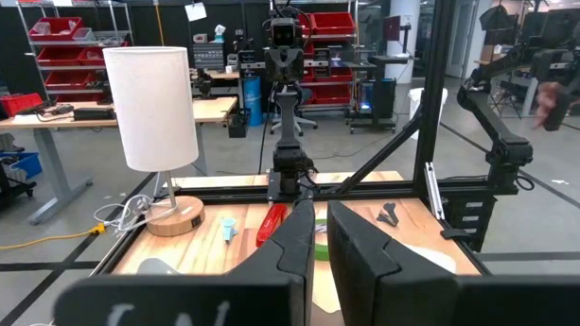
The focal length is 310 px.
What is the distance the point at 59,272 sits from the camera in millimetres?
1793

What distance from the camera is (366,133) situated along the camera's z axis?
13.175 feet

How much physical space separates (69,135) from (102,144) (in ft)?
2.679

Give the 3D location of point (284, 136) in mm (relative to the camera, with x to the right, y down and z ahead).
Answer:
(-14, -69, 808)

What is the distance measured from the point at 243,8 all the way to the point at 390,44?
2112 mm

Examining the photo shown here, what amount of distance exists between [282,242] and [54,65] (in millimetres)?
4733

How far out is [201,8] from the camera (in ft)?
12.680

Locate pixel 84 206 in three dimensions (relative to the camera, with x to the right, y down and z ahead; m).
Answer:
(-1.688, 0.359, 2.520)

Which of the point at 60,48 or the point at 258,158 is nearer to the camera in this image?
the point at 258,158

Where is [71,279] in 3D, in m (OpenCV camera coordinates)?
(-1.239, 0.661, 1.735)

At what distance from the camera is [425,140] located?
0.778 meters

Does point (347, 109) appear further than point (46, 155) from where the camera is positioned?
Yes

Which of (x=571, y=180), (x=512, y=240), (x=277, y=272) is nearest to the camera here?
(x=277, y=272)

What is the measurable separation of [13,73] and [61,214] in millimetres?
2838

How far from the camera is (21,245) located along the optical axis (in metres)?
2.055

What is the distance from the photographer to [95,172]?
3144 mm

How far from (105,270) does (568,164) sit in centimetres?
405.7

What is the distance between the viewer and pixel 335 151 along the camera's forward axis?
3420 mm

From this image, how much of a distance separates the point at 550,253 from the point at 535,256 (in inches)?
4.27

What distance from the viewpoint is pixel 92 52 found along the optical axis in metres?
3.737

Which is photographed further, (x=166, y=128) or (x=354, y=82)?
(x=354, y=82)

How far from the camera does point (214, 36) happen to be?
4.089 m

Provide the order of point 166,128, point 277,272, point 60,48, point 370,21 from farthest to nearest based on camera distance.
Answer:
1. point 370,21
2. point 60,48
3. point 166,128
4. point 277,272
